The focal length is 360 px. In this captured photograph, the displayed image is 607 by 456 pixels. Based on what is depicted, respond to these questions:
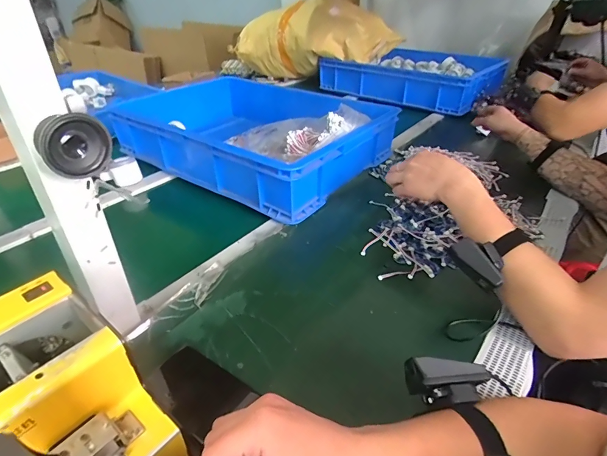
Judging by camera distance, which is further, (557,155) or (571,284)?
(557,155)

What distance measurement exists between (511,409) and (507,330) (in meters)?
0.186

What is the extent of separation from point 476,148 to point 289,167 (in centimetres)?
81.9

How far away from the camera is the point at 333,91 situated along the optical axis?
4.624 feet

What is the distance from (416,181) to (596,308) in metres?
0.265

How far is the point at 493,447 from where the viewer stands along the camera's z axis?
0.280 m

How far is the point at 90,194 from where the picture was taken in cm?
35.4

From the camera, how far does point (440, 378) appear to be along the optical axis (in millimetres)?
312

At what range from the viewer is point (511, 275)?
44.3 centimetres

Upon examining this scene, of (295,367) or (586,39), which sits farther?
(586,39)

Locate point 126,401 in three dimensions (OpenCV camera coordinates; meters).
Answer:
(-0.149, 0.145, 0.301)

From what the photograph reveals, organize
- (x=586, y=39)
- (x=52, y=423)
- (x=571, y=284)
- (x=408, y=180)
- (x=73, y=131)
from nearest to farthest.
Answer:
(x=52, y=423), (x=73, y=131), (x=571, y=284), (x=408, y=180), (x=586, y=39)

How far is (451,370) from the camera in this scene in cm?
32.1

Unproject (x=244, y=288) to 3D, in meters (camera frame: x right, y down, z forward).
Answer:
(-0.087, 0.088, 0.528)

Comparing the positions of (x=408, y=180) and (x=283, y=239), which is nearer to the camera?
(x=408, y=180)

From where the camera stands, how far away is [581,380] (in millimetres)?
518

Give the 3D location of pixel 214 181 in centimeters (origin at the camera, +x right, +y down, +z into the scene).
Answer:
(-18.7, -9.7, 75.0)

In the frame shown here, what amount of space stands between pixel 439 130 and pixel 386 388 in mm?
998

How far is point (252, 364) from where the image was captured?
429 mm

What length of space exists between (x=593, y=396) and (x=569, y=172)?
45.9 cm

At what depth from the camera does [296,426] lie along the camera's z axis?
0.800ft

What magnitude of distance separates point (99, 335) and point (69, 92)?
1241 mm

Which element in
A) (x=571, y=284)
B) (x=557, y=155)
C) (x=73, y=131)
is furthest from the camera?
(x=557, y=155)
